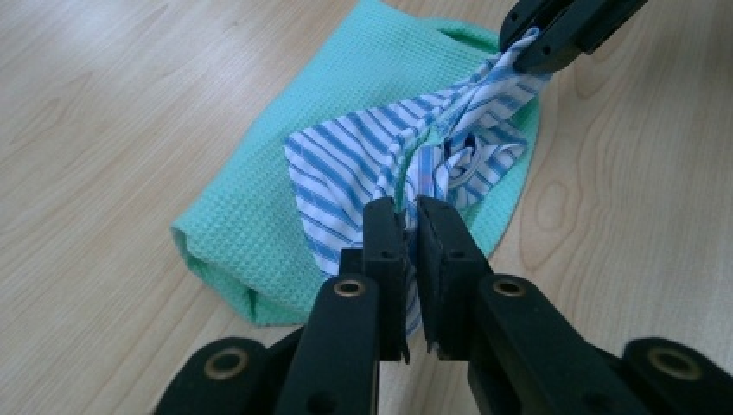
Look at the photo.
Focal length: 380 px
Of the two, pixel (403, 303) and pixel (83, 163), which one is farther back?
pixel (83, 163)

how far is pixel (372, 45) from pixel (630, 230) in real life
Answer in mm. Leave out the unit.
148

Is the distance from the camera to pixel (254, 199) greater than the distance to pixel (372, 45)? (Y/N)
N

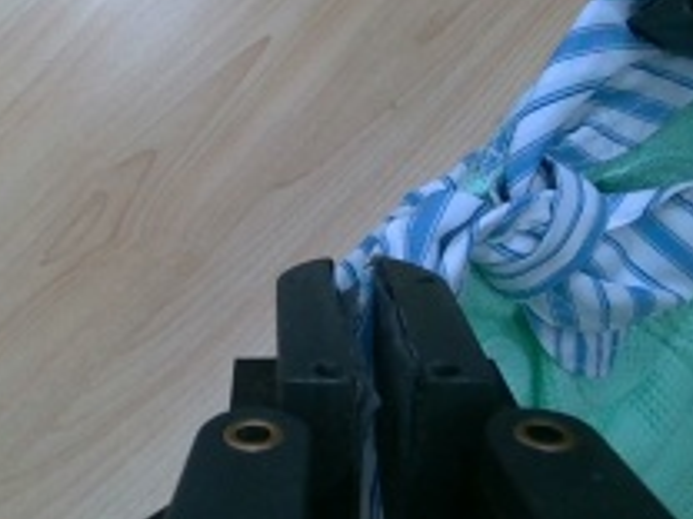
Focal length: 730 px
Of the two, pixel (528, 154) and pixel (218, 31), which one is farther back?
pixel (218, 31)

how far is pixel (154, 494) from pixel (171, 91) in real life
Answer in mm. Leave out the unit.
160

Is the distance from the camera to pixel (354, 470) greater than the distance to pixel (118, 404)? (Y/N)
N

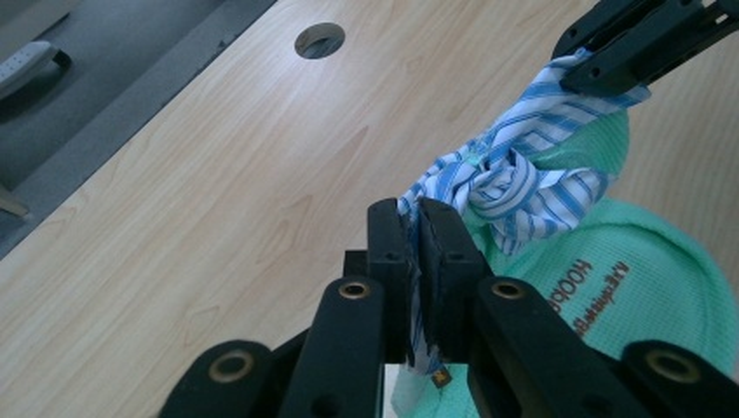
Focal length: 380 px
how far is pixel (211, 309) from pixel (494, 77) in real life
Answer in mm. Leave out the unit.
270

